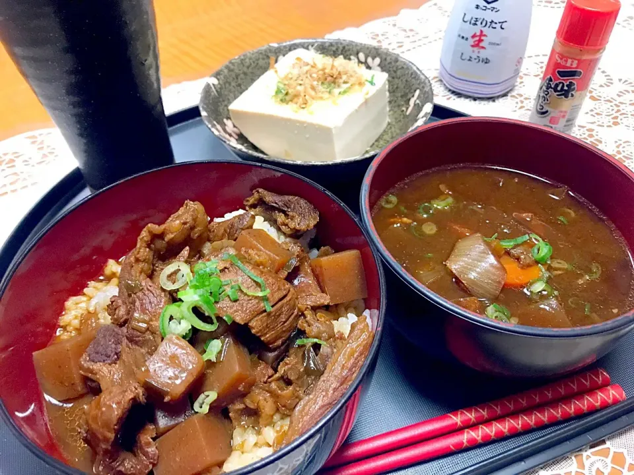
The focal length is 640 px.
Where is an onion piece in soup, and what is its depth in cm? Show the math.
Position in the image: (477, 267)
Edges: (459, 241), (496, 296)
Span in the image = √((496 − 459)² + (296 − 241)²) = 66 px
True span ≈ 3.0 cm
Depth = focal length × true span ÷ span in the image = 640 × 3.0 ÷ 66 = 29.1 cm
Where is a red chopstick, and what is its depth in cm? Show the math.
Position in the image: (468, 417)
Edges: (327, 461), (609, 376)
Span in the image = √((609 − 327)² + (461 − 376)²) = 295 px
True span ≈ 12.6 cm
Depth = focal length × true span ÷ span in the image = 640 × 12.6 ÷ 295 = 27.3 cm
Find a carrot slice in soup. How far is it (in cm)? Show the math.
Position in the image: (518, 272)
Edges: (500, 261), (537, 278)
Span in the image = √((537 − 500)² + (278 − 261)²) = 41 px
True span ≈ 1.9 cm
Depth = focal length × true span ÷ span in the image = 640 × 1.9 ÷ 41 = 29.7 cm
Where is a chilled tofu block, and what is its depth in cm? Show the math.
Position in the image: (314, 109)
Edges: (230, 114), (386, 102)
Span in the image = √((386 − 230)² + (114 − 102)²) = 156 px
True span ≈ 9.8 cm
Depth = focal length × true span ÷ span in the image = 640 × 9.8 ÷ 156 = 40.2 cm
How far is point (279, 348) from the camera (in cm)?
26.9
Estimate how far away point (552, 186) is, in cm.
33.3
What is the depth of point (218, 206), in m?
0.35
